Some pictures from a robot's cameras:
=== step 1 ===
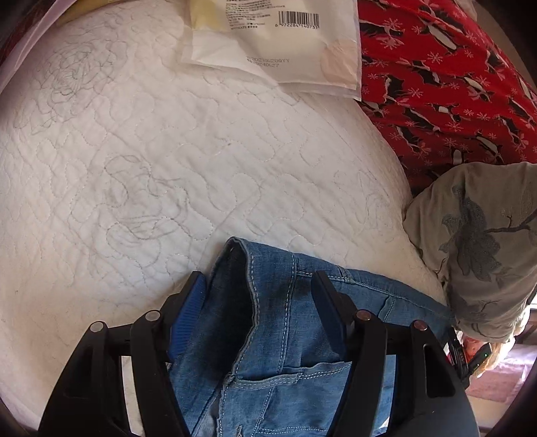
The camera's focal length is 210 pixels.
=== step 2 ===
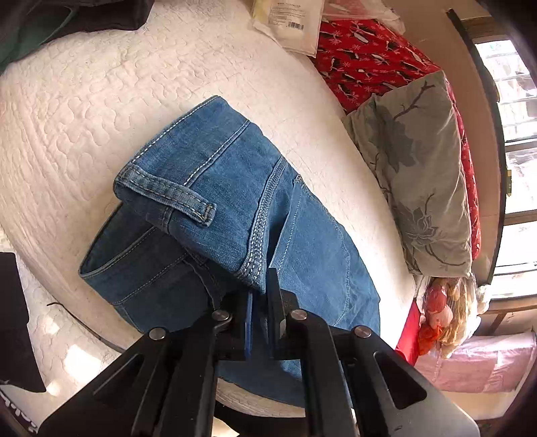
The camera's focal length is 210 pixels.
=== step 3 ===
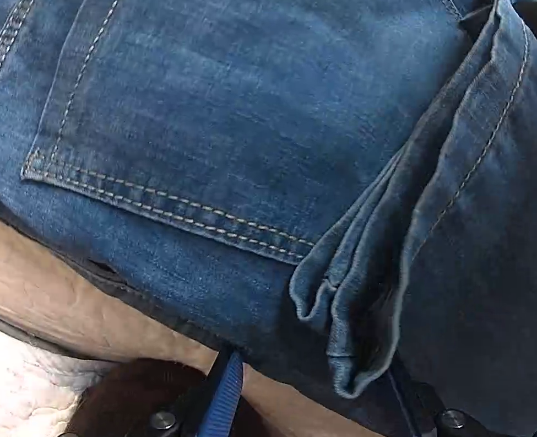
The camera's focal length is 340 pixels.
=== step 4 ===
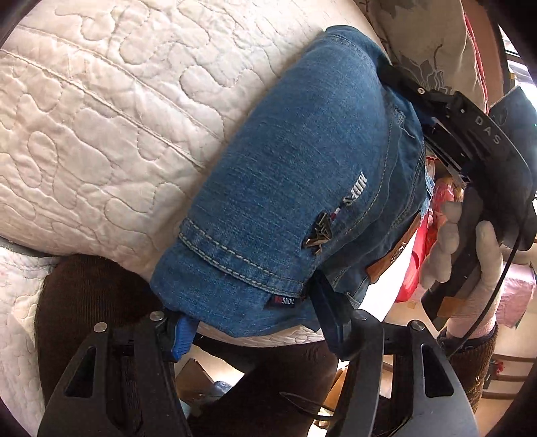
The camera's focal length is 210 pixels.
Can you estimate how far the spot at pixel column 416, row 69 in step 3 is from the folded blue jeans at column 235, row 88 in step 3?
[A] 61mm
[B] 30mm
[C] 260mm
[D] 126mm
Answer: [A] 61mm
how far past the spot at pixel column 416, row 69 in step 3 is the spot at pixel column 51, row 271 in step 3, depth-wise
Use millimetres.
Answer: 21mm
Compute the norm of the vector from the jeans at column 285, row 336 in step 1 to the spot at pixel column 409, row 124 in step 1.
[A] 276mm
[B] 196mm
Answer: [A] 276mm
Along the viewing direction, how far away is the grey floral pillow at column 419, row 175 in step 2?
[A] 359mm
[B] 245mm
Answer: [A] 359mm
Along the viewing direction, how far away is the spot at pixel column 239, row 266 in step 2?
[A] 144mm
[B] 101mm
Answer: [B] 101mm
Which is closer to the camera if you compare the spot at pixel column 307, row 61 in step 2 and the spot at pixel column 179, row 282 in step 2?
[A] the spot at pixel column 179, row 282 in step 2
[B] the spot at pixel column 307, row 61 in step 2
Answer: [A] the spot at pixel column 179, row 282 in step 2
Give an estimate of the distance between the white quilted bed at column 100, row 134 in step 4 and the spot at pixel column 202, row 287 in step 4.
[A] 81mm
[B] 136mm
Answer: [A] 81mm
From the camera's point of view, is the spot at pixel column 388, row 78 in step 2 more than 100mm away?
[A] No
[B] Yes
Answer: [B] Yes
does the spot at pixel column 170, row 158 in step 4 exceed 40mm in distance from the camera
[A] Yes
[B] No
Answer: [A] Yes
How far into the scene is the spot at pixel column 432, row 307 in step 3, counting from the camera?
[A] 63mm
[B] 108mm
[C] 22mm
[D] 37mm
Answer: [B] 108mm
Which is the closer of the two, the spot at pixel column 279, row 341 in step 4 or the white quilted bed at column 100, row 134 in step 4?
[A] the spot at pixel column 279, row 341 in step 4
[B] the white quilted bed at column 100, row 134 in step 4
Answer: [B] the white quilted bed at column 100, row 134 in step 4
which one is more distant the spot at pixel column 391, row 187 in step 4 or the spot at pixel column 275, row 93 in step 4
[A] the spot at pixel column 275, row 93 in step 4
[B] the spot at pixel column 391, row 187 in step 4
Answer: [B] the spot at pixel column 391, row 187 in step 4
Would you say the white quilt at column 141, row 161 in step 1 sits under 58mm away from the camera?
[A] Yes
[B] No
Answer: [B] No
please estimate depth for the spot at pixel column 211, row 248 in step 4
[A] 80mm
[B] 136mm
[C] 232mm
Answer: [A] 80mm
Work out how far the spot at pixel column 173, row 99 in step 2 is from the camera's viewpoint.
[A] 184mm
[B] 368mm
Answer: [A] 184mm
